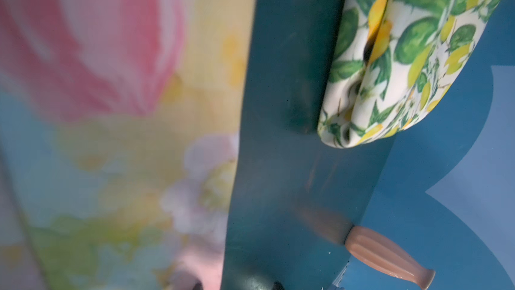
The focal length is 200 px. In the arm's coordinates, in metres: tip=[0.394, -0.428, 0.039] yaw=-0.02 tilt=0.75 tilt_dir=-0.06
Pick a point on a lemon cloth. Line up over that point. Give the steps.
Lemon cloth: pixel (413, 23)
Where the gripper would land: (208, 258)
Error right in the picture ≈ 0.104 m
Error up in the picture ≈ 0.103 m
Picture right, in the arm's axes = (cos(yaw), sin(yaw)) = (cos(-0.02), sin(-0.02)) = (1.000, -0.020)
Picture up, in the arm's axes = (-sin(yaw), cos(yaw)) = (0.020, 1.000)
Move = error right × picture right + error up × picture up = 0.104 × (1.000, -0.020) + 0.103 × (0.020, 1.000) = (0.106, 0.101) m
Target = tip + move = (0.394, -0.428) + (0.106, 0.101) = (0.500, -0.327) m
Length of the move = √(0.106² + 0.101²) = 0.146 m
Lined up before the move (within 0.02 m)? 0.146 ≥ 0.02, so no
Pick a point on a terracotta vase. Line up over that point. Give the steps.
Terracotta vase: pixel (371, 248)
Where the gripper would land: (208, 258)
Error right in the picture ≈ 0.319 m
Error up in the picture ≈ -0.196 m (as if seen from straight overhead; perspective puts the point's pixel above the landing spot)
Picture right, in the arm's axes = (cos(yaw), sin(yaw)) = (cos(-0.02), sin(-0.02)) = (1.000, -0.020)
Picture up, in the arm's axes = (-sin(yaw), cos(yaw)) = (0.020, 1.000)
Move = error right × picture right + error up × picture up = 0.319 × (1.000, -0.020) + (-0.196) × (0.020, 1.000) = (0.315, -0.202) m
Target = tip + move = (0.394, -0.428) + (0.315, -0.202) = (0.709, -0.630) m
Length of the move = √(0.315² + (-0.202)²) = 0.374 m
Lined up before the move (within 0.02 m)? 0.374 ≥ 0.02, so no
